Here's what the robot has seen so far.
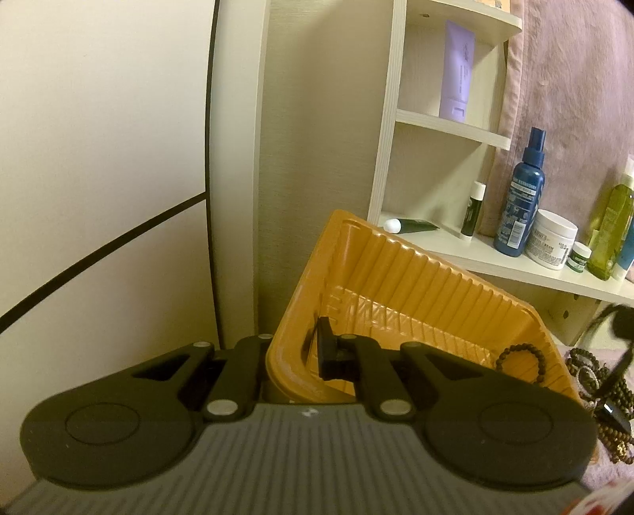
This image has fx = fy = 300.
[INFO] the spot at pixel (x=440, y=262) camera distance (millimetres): 259
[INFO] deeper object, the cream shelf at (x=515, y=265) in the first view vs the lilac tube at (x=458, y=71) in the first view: cream shelf
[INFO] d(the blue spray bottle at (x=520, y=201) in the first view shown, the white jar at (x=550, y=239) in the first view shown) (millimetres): 63
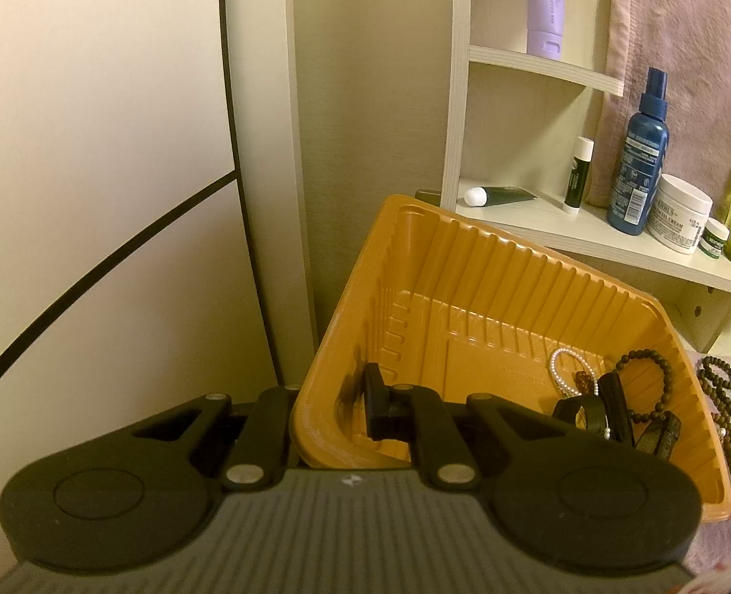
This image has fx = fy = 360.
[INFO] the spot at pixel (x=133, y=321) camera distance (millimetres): 235
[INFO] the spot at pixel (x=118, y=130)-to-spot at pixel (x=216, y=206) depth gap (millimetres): 137
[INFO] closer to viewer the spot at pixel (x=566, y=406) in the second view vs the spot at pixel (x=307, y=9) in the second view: spot at pixel (x=566, y=406) in the second view
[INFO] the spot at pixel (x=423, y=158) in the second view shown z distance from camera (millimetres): 344
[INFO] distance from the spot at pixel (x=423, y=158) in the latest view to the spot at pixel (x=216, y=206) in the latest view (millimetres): 213
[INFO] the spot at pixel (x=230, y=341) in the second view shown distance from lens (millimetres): 387
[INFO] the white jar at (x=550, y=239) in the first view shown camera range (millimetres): 259
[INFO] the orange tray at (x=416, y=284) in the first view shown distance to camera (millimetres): 267
